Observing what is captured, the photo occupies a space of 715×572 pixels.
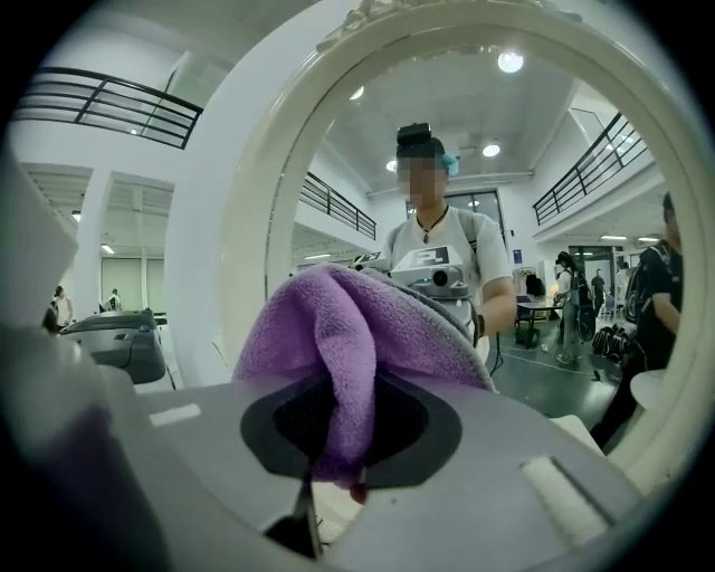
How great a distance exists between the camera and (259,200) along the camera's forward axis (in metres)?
0.148

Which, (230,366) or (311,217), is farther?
(311,217)

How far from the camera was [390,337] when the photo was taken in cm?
9.4

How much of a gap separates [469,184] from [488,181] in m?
0.641

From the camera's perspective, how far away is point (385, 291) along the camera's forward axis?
0.324 feet

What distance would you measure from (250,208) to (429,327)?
0.187 metres

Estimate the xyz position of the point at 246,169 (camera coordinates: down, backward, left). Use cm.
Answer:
(-11.1, -13.3, 11.1)

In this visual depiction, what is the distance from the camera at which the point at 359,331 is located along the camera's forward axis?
0.086 metres

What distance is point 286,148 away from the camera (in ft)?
0.468

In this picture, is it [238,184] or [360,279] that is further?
[238,184]

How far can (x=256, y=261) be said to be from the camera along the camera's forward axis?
154 mm

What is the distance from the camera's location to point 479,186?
4.162m

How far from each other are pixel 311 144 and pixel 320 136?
1.5 centimetres

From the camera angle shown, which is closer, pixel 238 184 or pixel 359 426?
pixel 359 426

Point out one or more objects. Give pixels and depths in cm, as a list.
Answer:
- cloth (359, 334): 8.5 cm

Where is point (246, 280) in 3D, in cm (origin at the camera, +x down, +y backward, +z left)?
(0.1, -14.8, 10.8)

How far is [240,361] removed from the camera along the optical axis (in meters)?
0.089

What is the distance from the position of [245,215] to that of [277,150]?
0.075 meters
